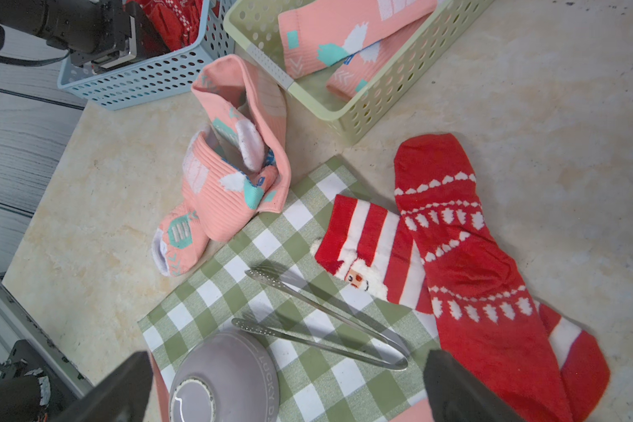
Question: Left or right: which way must the jaws travel to line up with the green basket near (353, 120)? Tell me briefly.
Answer: right

Question: Give the depth of the green basket near (353, 120) relative to the camera. A rough figure will do. Tell me briefly.
Answer: Depth: 28 cm.

Question: Tell me the along-axis distance from the gripper's tips to the checked cloth near (286, 234). A rough figure will do. Tell me briefly.
Answer: It's 20 cm.

